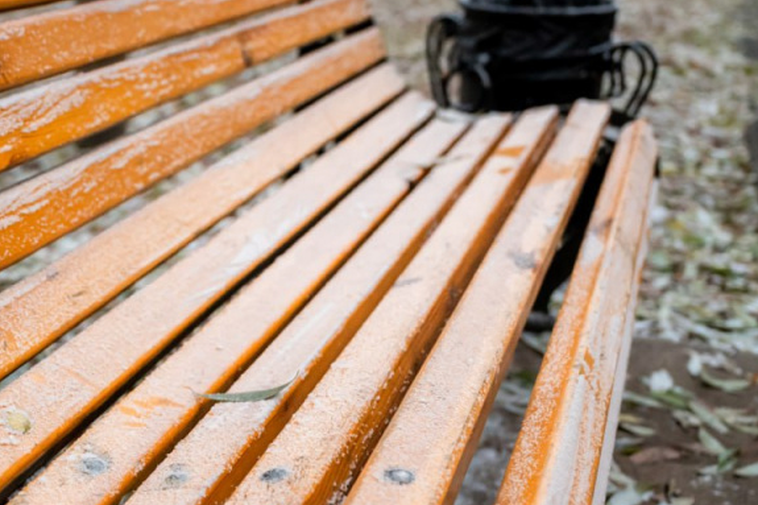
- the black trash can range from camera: 7ft
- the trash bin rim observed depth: 7ft
